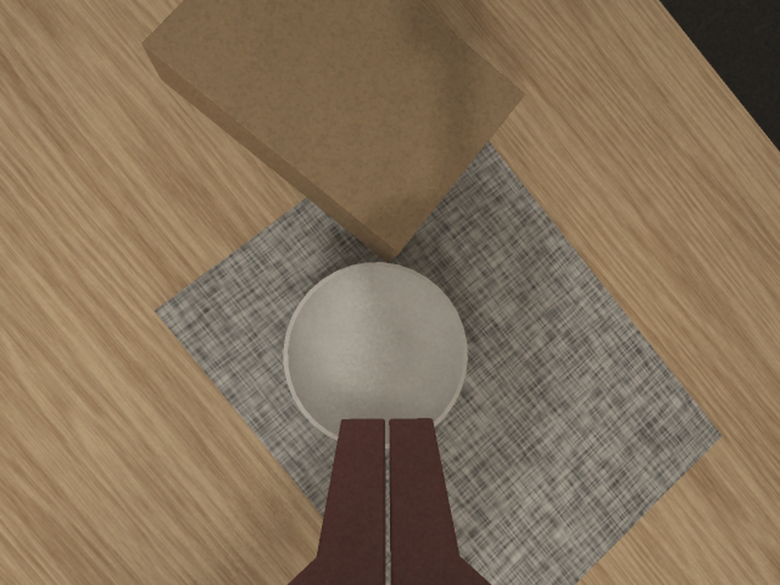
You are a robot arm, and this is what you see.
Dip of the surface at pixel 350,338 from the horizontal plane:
0 degrees
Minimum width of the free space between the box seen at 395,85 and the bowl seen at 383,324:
5 millimetres
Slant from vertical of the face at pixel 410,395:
62 degrees
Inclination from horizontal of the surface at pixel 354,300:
30 degrees
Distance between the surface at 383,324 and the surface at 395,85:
170 millimetres
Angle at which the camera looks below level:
80 degrees
